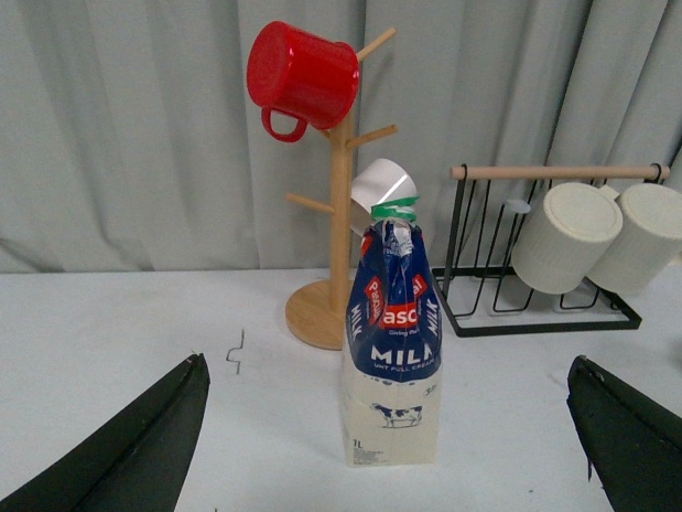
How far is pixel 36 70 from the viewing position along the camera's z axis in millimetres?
443

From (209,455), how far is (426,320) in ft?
0.740

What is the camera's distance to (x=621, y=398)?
0.082 m

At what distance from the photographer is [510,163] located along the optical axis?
1.756ft

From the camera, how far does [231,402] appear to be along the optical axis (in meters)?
0.416

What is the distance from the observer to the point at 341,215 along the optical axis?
452 millimetres

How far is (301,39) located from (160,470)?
33.2cm

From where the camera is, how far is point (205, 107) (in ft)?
1.574

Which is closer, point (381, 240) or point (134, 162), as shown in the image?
point (381, 240)

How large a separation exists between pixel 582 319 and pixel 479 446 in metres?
0.243

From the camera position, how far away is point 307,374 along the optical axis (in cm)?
44.8

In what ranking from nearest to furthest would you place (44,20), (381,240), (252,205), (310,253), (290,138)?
(381,240) < (290,138) < (44,20) < (252,205) < (310,253)

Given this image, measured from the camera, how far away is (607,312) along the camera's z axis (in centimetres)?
53.7

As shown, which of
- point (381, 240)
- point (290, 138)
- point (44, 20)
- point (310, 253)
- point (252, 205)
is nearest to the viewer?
point (381, 240)

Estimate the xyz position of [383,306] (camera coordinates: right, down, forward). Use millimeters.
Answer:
(26, 30, 264)

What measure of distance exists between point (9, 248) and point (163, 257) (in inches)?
7.93

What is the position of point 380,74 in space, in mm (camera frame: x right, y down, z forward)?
(41, -187, 458)

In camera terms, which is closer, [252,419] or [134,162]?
[252,419]

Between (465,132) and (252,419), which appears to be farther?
(465,132)

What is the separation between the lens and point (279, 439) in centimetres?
38.0

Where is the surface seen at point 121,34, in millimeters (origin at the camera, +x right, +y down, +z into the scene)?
(-214, -215, 429)

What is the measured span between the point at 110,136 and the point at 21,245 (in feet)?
0.720

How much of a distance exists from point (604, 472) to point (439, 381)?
0.743 feet
